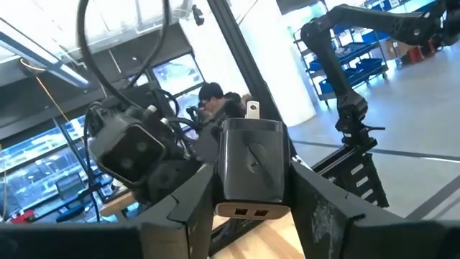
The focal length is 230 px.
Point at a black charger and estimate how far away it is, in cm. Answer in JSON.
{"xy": [254, 160], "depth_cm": 9.7}
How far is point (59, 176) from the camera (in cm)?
400.3
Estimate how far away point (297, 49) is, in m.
4.450
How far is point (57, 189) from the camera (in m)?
3.989
